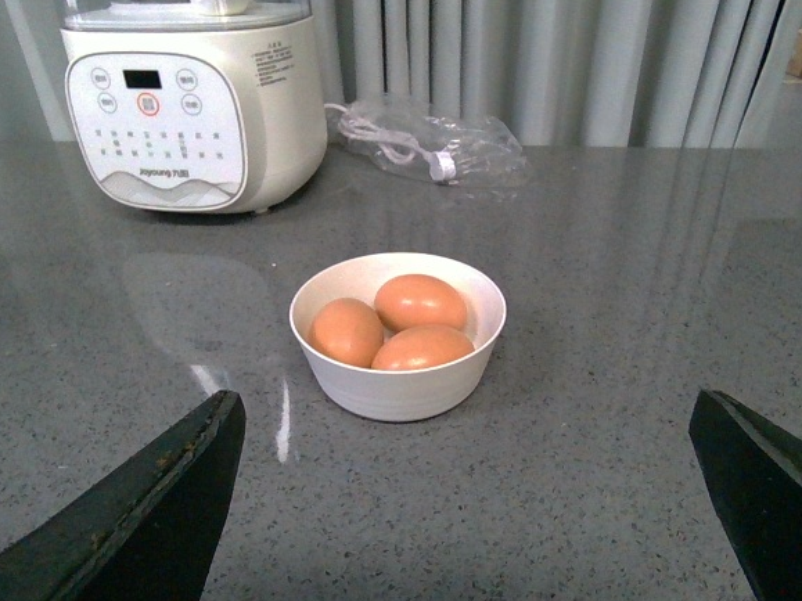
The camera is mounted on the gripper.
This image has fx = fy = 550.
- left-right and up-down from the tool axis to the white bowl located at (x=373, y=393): left 0.028 m, down 0.115 m
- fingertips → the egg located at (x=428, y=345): 0.179 m
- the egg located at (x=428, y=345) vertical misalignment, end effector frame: down 0.097 m
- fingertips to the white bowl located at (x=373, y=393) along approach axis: 0.133 m
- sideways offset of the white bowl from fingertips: left 0.028 m
